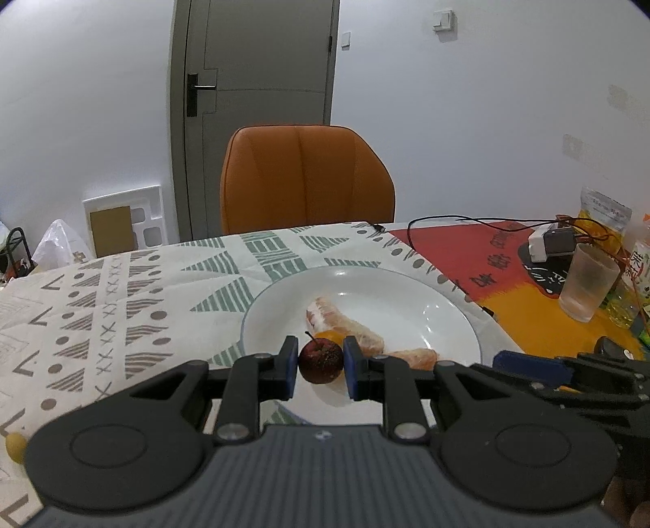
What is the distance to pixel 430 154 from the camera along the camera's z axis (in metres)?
1.004

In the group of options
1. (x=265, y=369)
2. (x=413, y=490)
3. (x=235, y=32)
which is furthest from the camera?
(x=235, y=32)

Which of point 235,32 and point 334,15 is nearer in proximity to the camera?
point 235,32

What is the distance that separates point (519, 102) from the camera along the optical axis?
61.6cm

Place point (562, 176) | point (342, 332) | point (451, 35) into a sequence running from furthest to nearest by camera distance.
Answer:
1. point (451, 35)
2. point (562, 176)
3. point (342, 332)

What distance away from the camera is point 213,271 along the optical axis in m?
0.361

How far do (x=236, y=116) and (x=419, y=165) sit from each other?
95.0cm

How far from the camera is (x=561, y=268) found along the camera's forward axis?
474 mm

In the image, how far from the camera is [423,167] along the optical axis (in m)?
1.050

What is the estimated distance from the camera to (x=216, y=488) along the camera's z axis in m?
0.041

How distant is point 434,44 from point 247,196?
2.906ft

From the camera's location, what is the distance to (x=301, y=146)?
72.6cm

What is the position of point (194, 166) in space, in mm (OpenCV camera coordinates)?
(-662, -544, 1398)

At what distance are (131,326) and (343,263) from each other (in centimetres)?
27.4

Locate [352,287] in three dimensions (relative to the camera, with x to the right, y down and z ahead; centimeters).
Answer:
(3.1, 1.7, 31.9)

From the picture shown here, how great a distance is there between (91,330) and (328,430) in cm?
31.5

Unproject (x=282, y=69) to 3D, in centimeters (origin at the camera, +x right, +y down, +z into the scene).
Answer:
(-21.0, -106.5, 132.9)

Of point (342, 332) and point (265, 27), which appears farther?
point (265, 27)

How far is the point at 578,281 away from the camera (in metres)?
0.330

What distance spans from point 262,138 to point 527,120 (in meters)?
0.717

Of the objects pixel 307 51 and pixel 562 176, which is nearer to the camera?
pixel 562 176

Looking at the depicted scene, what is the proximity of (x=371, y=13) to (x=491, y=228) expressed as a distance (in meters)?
1.207

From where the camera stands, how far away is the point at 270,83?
1.346 m
